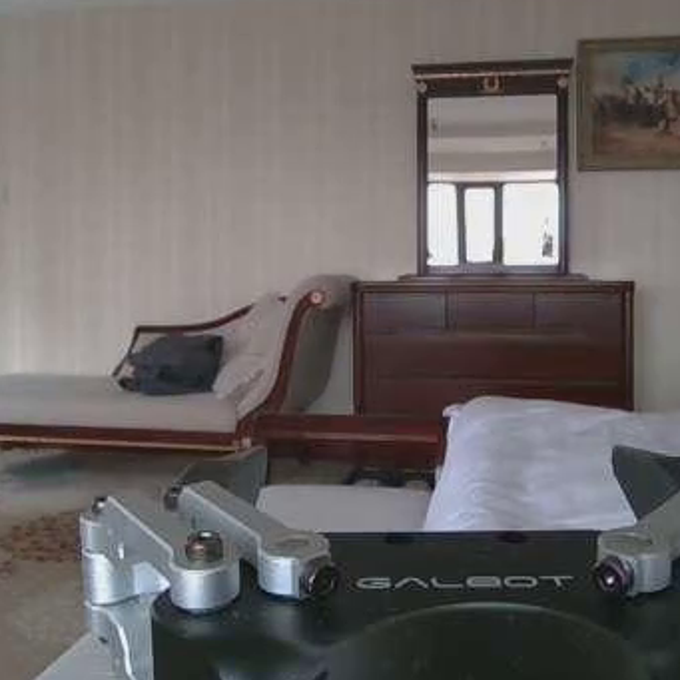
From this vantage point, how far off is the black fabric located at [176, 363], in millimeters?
3333

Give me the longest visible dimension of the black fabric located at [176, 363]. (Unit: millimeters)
399

